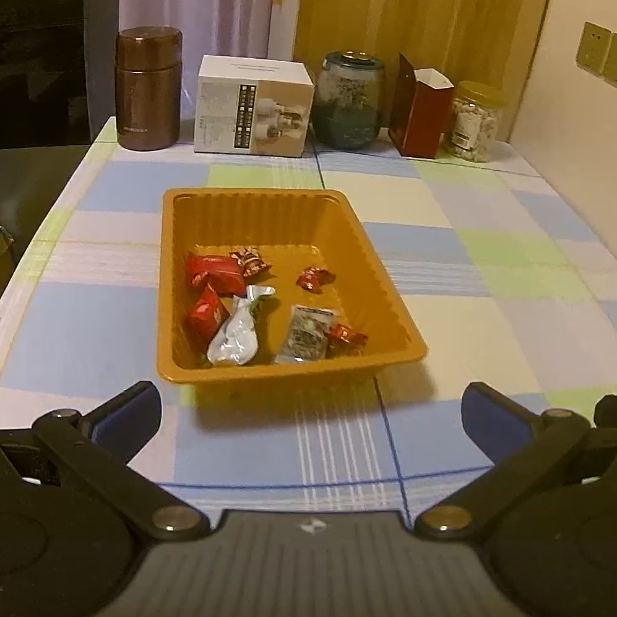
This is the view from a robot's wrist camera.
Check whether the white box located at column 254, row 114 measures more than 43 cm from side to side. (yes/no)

no

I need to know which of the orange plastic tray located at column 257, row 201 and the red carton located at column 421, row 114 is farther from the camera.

The red carton lies farther out.

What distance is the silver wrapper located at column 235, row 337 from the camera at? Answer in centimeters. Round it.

About 40 cm from the camera.

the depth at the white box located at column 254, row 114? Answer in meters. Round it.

0.69 m from the camera.

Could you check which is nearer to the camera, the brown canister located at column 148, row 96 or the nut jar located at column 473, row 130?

Pretty sure it's the brown canister.

